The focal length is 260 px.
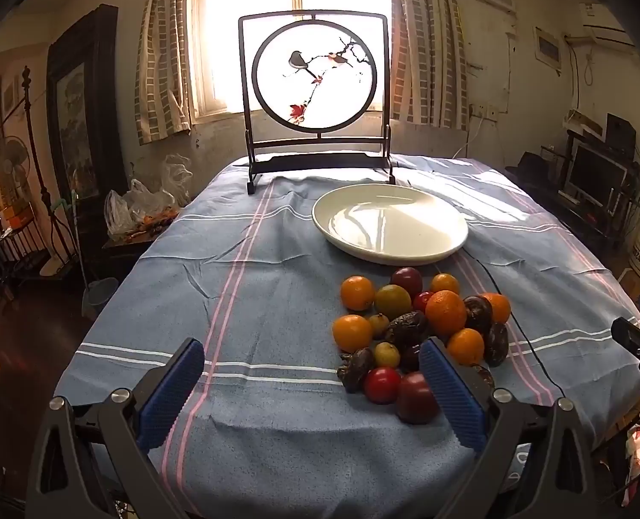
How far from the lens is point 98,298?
1.09m

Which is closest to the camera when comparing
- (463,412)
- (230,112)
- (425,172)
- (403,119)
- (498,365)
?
(463,412)

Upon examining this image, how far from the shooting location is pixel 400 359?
215mm

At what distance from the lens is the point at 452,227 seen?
1.331 feet

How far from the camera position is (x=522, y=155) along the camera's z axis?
1.18 metres

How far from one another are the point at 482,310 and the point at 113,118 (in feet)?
5.92

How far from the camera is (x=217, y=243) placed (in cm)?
40.5

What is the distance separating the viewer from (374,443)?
15.0cm

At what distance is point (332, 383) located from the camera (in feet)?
0.70

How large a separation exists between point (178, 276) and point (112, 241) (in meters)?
1.07

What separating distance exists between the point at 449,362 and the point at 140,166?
172.3 centimetres

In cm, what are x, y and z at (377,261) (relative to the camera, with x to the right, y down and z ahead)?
(7.4, 0.3, 33.2)

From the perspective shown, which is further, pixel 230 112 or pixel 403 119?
pixel 230 112

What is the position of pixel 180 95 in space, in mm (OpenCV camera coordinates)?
(-657, -797, 949)

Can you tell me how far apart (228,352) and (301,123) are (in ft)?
1.79

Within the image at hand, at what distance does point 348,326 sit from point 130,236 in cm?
122.0

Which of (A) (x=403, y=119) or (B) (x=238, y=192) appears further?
(A) (x=403, y=119)

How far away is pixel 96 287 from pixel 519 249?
186.6 centimetres

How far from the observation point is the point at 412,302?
0.890 feet

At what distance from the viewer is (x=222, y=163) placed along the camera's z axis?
130.7cm

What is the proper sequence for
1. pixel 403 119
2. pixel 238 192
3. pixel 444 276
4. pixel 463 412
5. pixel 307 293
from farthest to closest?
pixel 403 119
pixel 238 192
pixel 307 293
pixel 444 276
pixel 463 412

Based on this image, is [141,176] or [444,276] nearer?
[444,276]

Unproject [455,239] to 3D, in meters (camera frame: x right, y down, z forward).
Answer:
(0.209, -0.032, 0.366)
